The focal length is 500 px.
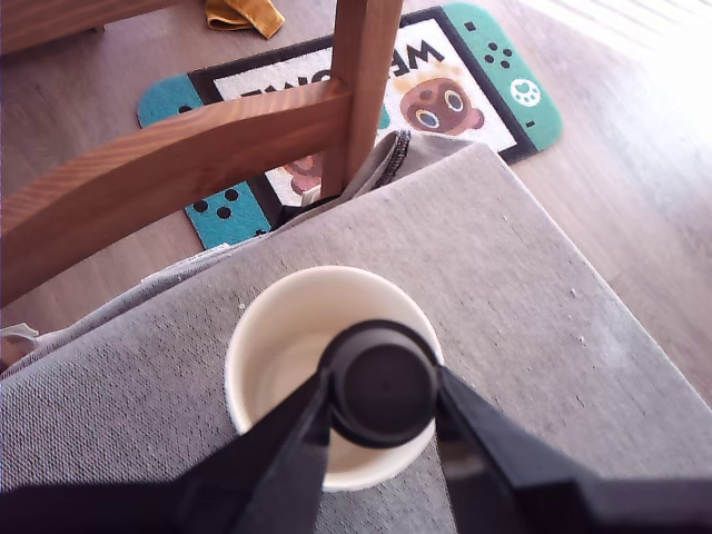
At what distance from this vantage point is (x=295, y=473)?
9.4 centimetres

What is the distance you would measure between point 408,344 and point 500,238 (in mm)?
221

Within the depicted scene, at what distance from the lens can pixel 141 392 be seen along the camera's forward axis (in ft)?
0.792

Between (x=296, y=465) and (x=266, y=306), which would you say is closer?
(x=296, y=465)

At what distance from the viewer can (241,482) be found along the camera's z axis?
79 millimetres

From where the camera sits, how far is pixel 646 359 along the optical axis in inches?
12.23

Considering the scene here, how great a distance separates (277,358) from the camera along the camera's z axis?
23.1 centimetres

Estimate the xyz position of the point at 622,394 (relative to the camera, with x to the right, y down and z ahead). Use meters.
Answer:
(0.154, 0.076, 0.298)

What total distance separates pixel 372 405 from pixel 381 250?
19.1 centimetres

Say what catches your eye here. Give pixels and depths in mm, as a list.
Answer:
- grey cloth (535, 299): 308 mm

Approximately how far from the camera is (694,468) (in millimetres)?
290

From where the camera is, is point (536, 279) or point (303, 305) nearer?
point (303, 305)

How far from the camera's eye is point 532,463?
8.2 centimetres

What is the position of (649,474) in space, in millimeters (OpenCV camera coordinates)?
(161, 117, 282)

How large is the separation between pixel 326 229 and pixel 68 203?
0.466 ft

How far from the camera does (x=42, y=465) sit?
22.1 cm

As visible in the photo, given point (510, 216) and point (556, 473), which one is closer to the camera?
point (556, 473)

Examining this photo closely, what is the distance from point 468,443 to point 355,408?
28 millimetres
